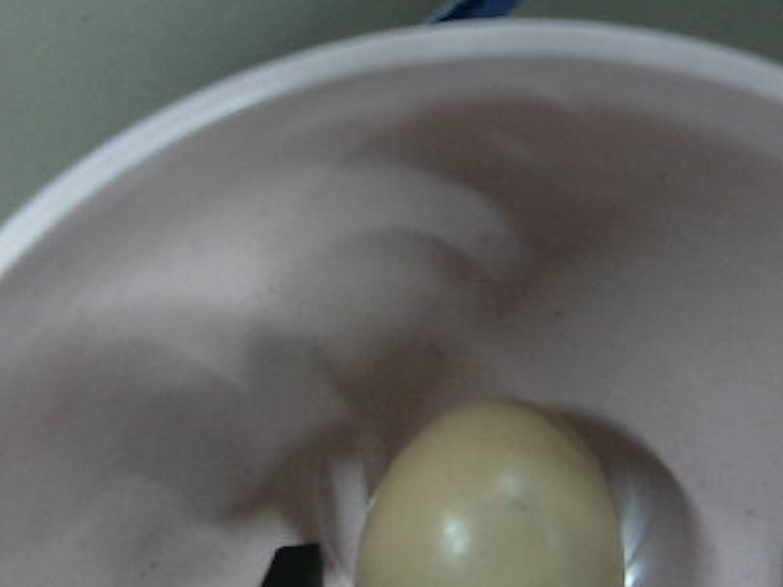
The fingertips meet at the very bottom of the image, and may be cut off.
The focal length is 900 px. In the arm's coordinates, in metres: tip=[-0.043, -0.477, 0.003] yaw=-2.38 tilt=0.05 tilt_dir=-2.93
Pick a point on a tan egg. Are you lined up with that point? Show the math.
Tan egg: pixel (492, 545)
Where the gripper would land: (546, 579)
Error right in the picture ≈ -0.012 m
Error up in the picture ≈ 0.021 m
Picture right, in the arm's axes = (cos(yaw), sin(yaw)) = (cos(-2.38), sin(-2.38)) = (-0.724, -0.690)
Picture up, in the arm's axes = (-sin(yaw), cos(yaw)) = (0.690, -0.724)
Move = error right × picture right + error up × picture up = -0.012 × (-0.724, -0.690) + 0.021 × (0.690, -0.724) = (0.023, -0.007) m
Target = tip + move = (-0.043, -0.477) + (0.023, -0.007) = (-0.020, -0.484) m
Length of the move = √(0.023² + (-0.007)²) = 0.024 m
Lined up (within 0.02 m)? 0.024 ≥ 0.02, so no
